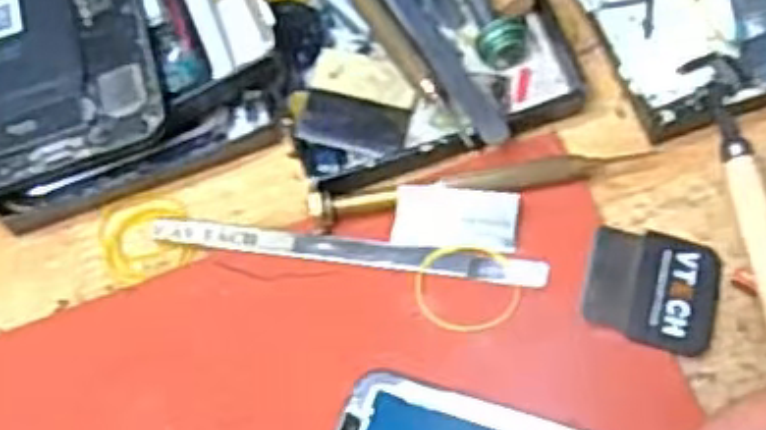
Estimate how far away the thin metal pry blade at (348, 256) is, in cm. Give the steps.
Edge pixels: (148, 225), (550, 276)
Actual span ≈ 13.2 cm
Span in the image = √((550 - 148)² + (276 - 225)²) = 405 px
Focal length ≈ 1110 px
Depth = focal length · actual span / span in the image = 1110 · 13.2 / 405 = 36.2 cm
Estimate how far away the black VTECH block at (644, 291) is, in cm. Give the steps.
Edge pixels: (585, 273), (718, 306)
Actual span ≈ 4.3 cm
Span in the image = √((718 - 585)² + (306 - 273)²) = 137 px
Depth = focal length · actual span / span in the image = 1110 · 4.3 / 137 = 34.8 cm
